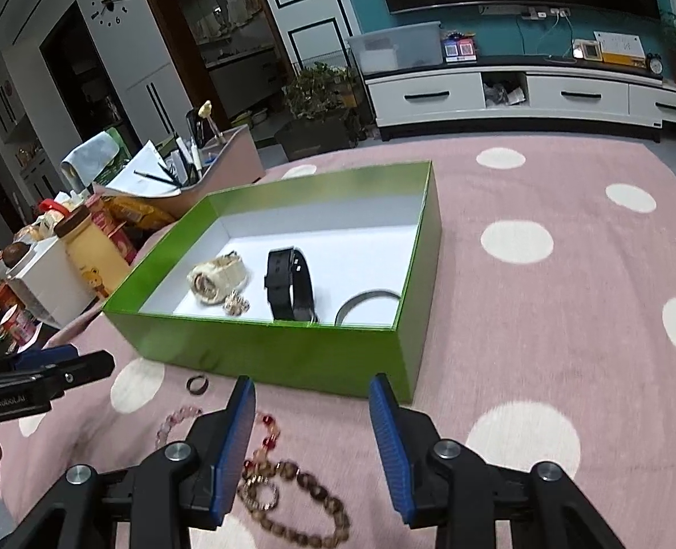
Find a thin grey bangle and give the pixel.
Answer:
[364,304]

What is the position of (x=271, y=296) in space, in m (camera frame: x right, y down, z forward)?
(-0.049, 0.016, 0.257)

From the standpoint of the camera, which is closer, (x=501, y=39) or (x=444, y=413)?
(x=444, y=413)

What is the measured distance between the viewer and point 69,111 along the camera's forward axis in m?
2.632

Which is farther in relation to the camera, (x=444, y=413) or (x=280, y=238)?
(x=280, y=238)

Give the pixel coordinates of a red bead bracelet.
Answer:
(269,442)

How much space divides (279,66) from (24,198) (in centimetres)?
358.8

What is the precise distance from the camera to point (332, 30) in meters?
1.731

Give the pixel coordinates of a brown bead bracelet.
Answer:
[313,505]

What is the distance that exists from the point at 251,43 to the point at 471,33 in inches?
115.75

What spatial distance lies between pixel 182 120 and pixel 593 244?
2.930 metres

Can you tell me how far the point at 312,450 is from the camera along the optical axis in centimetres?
20.1

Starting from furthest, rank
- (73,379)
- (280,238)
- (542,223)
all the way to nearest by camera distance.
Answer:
(280,238)
(542,223)
(73,379)

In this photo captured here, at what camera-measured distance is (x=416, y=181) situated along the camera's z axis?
0.323 meters

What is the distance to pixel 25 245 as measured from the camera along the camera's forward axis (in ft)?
1.244

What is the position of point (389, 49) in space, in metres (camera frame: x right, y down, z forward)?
(0.281, -1.148, 1.515)

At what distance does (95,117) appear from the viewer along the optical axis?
3029 millimetres

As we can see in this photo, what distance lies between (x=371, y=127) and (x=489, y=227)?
1.794m

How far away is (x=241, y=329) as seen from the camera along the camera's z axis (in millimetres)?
205

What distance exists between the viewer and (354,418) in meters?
0.213
